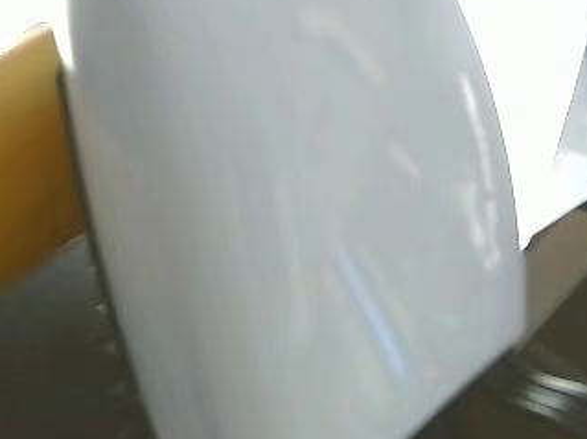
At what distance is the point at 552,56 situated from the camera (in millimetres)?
555

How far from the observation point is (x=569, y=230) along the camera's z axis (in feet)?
7.855

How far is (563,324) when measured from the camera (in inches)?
91.26

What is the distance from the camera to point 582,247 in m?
2.373

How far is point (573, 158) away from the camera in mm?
717

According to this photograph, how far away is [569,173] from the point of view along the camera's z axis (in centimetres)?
73.1

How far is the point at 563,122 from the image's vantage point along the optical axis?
0.666 metres

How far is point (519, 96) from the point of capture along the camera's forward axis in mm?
572
